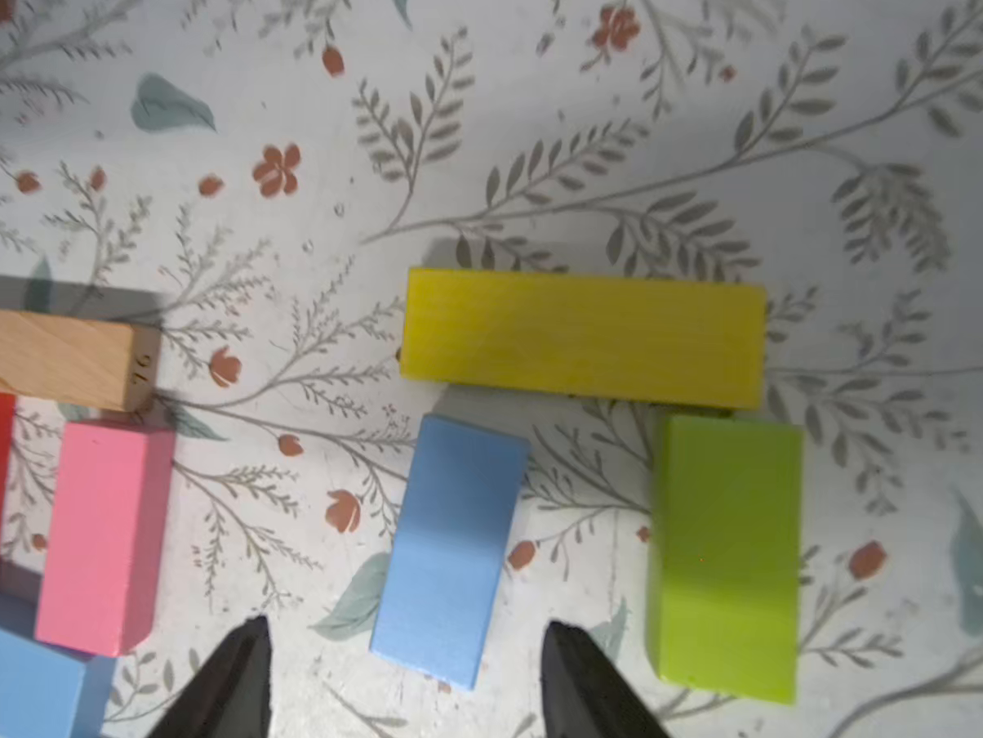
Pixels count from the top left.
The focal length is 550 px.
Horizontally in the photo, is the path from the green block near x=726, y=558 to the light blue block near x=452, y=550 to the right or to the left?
left
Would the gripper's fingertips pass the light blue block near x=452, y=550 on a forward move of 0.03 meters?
No.
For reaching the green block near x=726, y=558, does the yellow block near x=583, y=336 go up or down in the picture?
down
